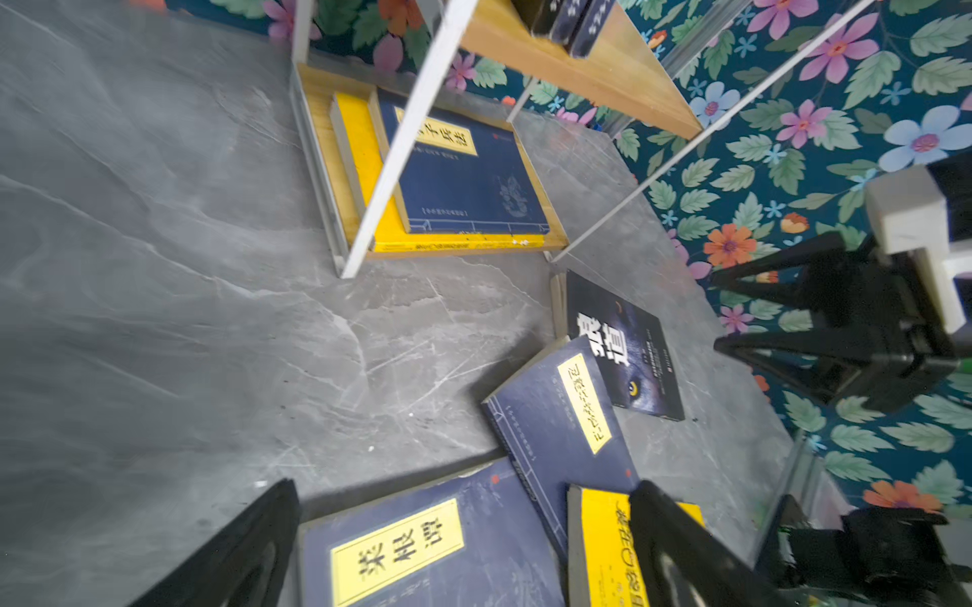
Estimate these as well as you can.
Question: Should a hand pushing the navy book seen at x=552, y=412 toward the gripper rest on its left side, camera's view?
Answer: no

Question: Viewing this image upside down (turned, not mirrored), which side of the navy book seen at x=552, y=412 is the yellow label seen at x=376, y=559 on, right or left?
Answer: right

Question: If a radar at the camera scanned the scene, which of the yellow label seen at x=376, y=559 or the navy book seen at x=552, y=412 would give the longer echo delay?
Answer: the navy book

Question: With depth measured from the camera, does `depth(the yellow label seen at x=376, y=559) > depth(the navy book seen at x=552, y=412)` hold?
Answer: no

